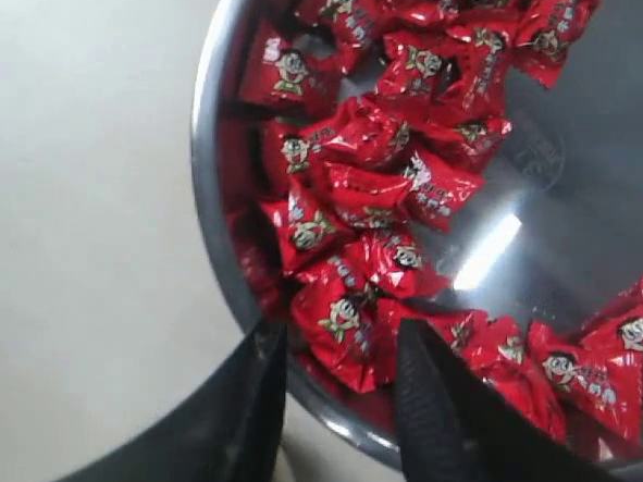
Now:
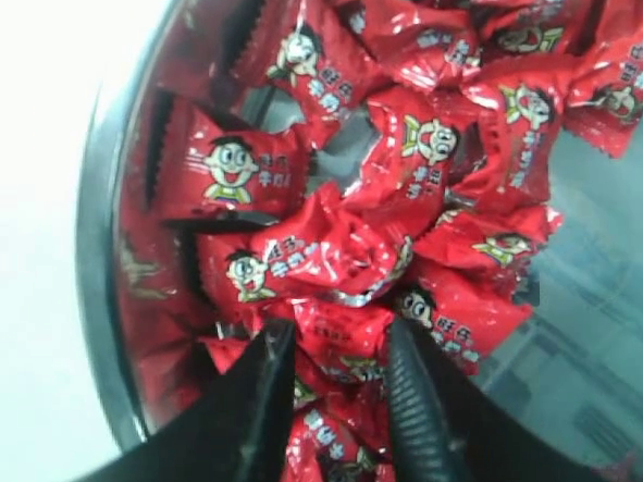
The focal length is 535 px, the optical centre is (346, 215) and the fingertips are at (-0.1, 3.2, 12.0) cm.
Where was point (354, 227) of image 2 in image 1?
[370, 110]
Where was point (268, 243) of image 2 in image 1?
[311, 131]
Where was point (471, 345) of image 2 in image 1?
[445, 202]
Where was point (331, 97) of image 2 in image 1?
[360, 29]
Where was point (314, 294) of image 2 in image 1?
[341, 160]
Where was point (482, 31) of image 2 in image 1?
out of view
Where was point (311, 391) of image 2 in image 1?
[333, 224]
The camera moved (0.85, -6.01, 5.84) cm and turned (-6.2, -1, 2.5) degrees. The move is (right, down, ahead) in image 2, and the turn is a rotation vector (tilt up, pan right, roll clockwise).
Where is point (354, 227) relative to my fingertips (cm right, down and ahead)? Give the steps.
In image 1: (370, 110)
Lens distortion: small
With the camera's turn undone = (370, 110) rotated by (6.2, 1, -2.5) degrees = (374, 47)
Disparity in y = 47 - 227 = -180 px
Pixels from centre = 47 - 215 = -168 px
Depth = (focal length * move down - pixels from centre * move ahead) / disparity = (535 * (-6.01) - (-168) * 5.84) / (-180) = (-3215.35 - (-981.12)) / (-180) = -2234.23 / (-180) = 12.4 cm
Right of the camera = (x - centre x) * depth / focal length = (354 - 346) * 12.4 / 535 = 0.2 cm
Down from the camera = (y - centre y) * depth / focal length = (227 - 215) * 12.4 / 535 = 0.3 cm
From the fingertips = (right, down, depth) - fingertips = (0.2, 0.3, 12.4) - (-0.1, 3.2, 12.0) = (0.3, -2.9, 0.4) cm
Would closing now pinch that exact spot? no
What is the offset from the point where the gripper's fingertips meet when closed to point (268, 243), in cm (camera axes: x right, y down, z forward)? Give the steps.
In image 1: (311, 131)
Lens distortion: small
With the camera's turn undone = (311, 131) rotated by (6.2, 1, -2.5) degrees = (315, 72)
Disparity in y = 72 - 243 = -171 px
Pixels from centre = 72 - 215 = -143 px
Depth = (focal length * move down - pixels from centre * move ahead) / disparity = (535 * (-6.01) - (-143) * 5.84) / (-171) = (-3215.35 - (-835.12)) / (-171) = -2380.23 / (-171) = 13.9 cm
Right of the camera = (x - centre x) * depth / focal length = (268 - 346) * 13.9 / 535 = -2.0 cm
Down from the camera = (y - centre y) * depth / focal length = (243 - 215) * 13.9 / 535 = 0.7 cm
From the fingertips = (right, down, depth) - fingertips = (-2.0, 0.7, 13.9) - (-0.1, 3.2, 12.0) = (-1.9, -2.5, 1.9) cm
Would closing now pinch that exact spot? no
